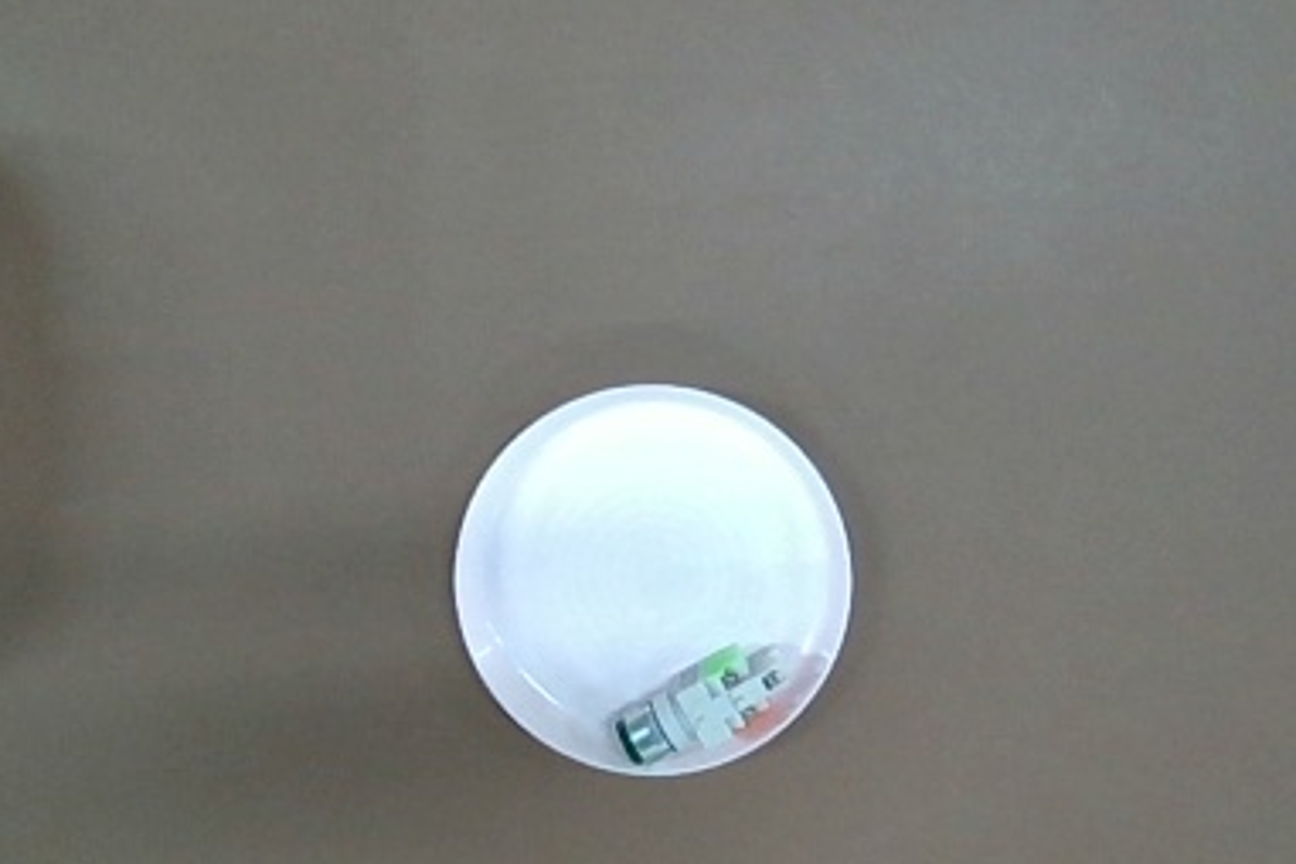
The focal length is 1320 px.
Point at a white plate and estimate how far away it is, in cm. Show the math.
Position in the image: (648, 532)
Opposite edges: (457, 579), (852, 579)
Apparent size = 852 - 457 = 395 px
True size ≈ 18.4 cm
Depth = focal length * true size / apparent size = 1320 * 18.4 / 395 = 61.5 cm
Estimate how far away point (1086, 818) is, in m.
0.639
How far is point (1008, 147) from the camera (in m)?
0.609
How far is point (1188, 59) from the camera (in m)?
0.606
